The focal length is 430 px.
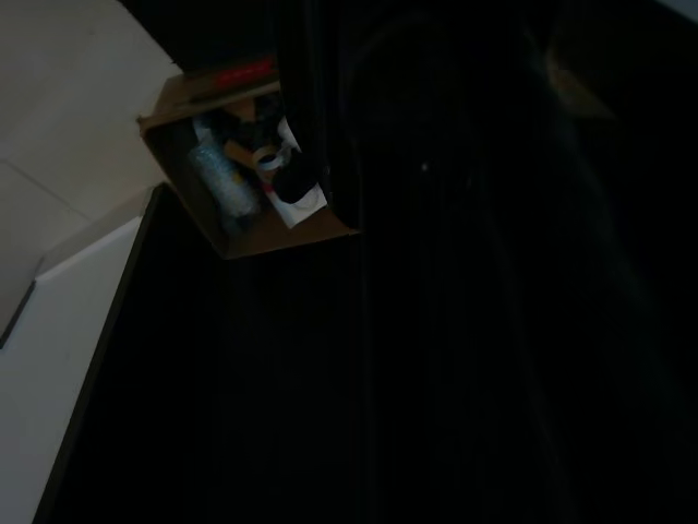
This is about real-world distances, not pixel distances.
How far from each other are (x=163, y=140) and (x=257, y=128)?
12.4 centimetres

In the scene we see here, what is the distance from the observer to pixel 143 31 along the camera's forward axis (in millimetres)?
584

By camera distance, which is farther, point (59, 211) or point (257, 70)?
point (59, 211)

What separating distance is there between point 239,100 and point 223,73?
4.1cm

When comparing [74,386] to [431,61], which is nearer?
[431,61]

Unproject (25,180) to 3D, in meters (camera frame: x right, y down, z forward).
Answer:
(-0.565, -0.155, 0.744)

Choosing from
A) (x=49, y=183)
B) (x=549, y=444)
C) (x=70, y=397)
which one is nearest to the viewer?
(x=549, y=444)

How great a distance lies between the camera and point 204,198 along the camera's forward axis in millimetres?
637

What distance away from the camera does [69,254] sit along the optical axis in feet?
2.59

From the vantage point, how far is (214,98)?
52.3 cm

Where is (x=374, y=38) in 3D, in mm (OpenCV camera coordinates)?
(4, -38, 71)

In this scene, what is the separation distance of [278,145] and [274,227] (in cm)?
15.0

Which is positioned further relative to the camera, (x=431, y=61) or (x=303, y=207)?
(x=303, y=207)

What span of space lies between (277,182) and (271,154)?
0.135ft

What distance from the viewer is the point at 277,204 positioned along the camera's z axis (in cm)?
66.2

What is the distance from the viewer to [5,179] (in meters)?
0.74

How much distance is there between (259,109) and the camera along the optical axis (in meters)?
0.57

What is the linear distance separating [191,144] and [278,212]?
157mm

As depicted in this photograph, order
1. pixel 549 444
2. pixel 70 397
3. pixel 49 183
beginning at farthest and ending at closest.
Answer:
pixel 49 183 → pixel 70 397 → pixel 549 444

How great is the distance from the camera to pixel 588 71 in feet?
0.26

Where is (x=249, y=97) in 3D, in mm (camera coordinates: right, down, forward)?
(-131, -223, 559)

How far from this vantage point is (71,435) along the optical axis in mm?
470

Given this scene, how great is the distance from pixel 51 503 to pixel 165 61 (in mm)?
561
